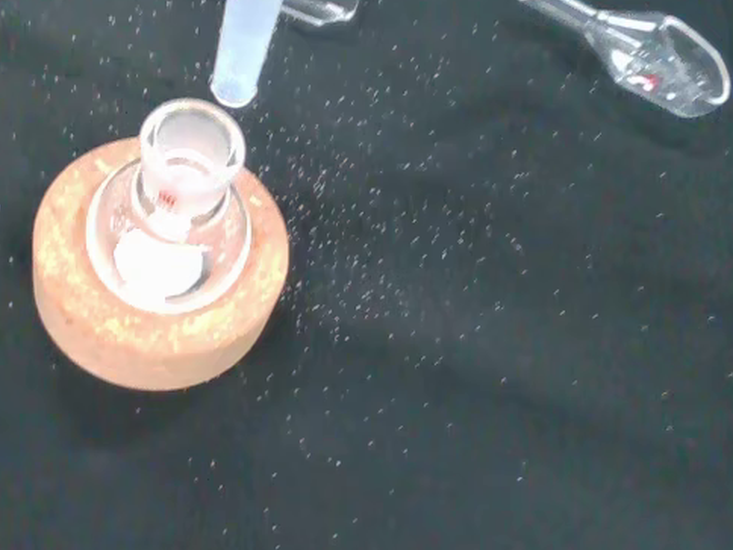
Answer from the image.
Let me know the depth of the surface at (40,535). Give it in centimetres. A rough figure will do. Number only.
Answer: 27
Next: the surface at (185,332) or the surface at (421,8), which is closer to the camera?
Answer: surface at (185,332)
Range to the surface at (288,318) in centimetres? A rough figure will do. Number only.
Answer: 32
How far away does the surface at (159,503) sit from the point where this was shot in centimetres? A rough figure will do. Number only.
Answer: 28
How far is the surface at (288,318) located from the surface at (159,503) in centimetres? A rough figure will do. Number only.
Answer: 8
Which has the larger depth value, the surface at (59,365) or the surface at (124,121)?
Answer: surface at (124,121)
